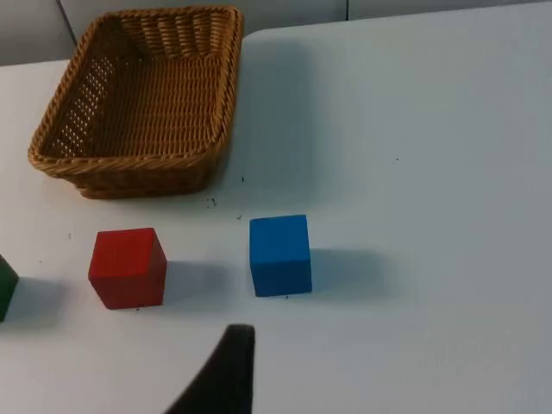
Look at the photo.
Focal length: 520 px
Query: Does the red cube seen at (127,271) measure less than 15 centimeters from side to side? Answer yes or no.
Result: yes
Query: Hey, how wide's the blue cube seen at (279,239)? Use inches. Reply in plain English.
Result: The blue cube seen at (279,239) measures 1.9 inches across.
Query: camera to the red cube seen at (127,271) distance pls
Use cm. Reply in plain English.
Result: The red cube seen at (127,271) sits 43.3 centimeters from the camera.
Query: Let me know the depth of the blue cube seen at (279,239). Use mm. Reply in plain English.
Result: In camera coordinates, the blue cube seen at (279,239) has a depth of 441 millimeters.
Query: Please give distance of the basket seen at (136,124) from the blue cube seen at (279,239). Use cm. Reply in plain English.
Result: Measured point to point, the basket seen at (136,124) and the blue cube seen at (279,239) are 28.8 centimeters apart.
